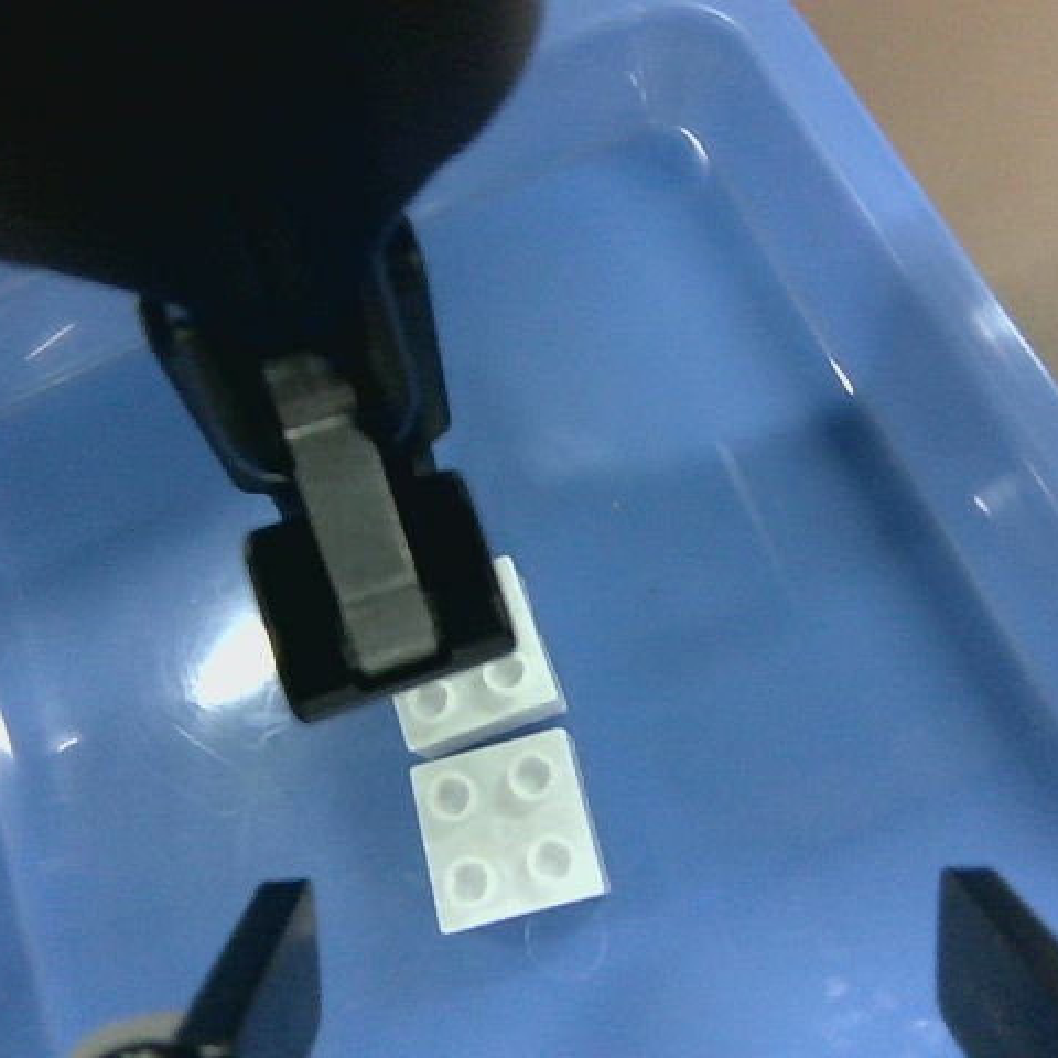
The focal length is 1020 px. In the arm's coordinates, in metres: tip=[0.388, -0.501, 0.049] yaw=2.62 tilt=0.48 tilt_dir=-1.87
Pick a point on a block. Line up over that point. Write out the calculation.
Block: at (503, 810)
Going straight down, the gripper lands at: (635, 910)
Offset right in the image ≈ -0.023 m
Offset up in the image ≈ 0.018 m
Image right, in the arm's axes = (cos(yaw), sin(yaw)) = (cos(2.62), sin(2.62)) = (-0.867, 0.498)
Image up, in the arm's axes = (-sin(yaw), cos(yaw)) = (-0.498, -0.867)
Move = offset right × image right + offset up × image up = -0.023 × (-0.867, 0.498) + 0.018 × (-0.498, -0.867) = (0.011, -0.027) m
New position = tip + move = (0.388, -0.501) + (0.011, -0.027) = (0.399, -0.528) m
Distance to move = √(0.011² + (-0.027)²) = 0.029 m
Lined up already (within 0.02 m)? 0.029 ≥ 0.02, so no
